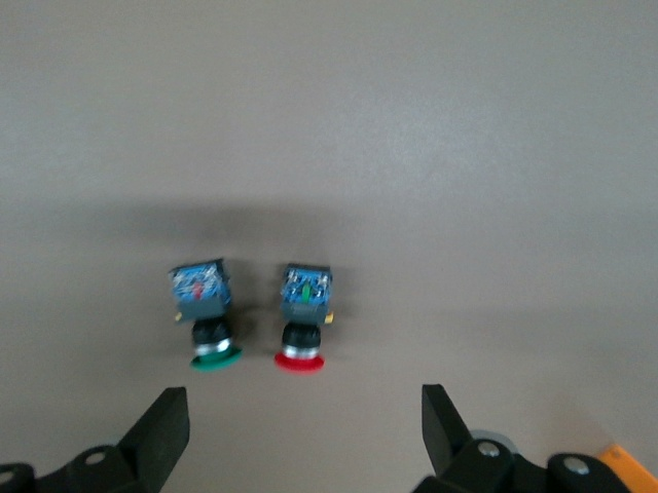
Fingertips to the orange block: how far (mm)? 315
